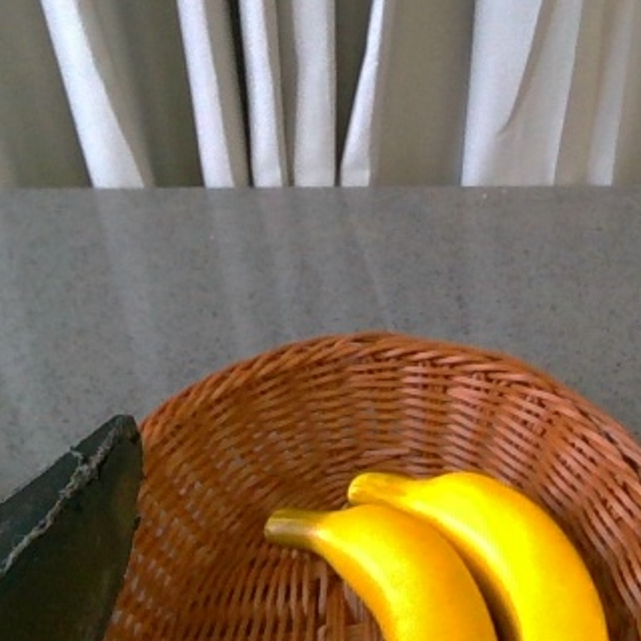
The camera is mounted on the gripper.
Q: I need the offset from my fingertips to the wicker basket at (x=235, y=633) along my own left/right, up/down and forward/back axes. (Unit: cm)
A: Should be 7.5 cm left, 20.8 cm down and 11.8 cm forward.
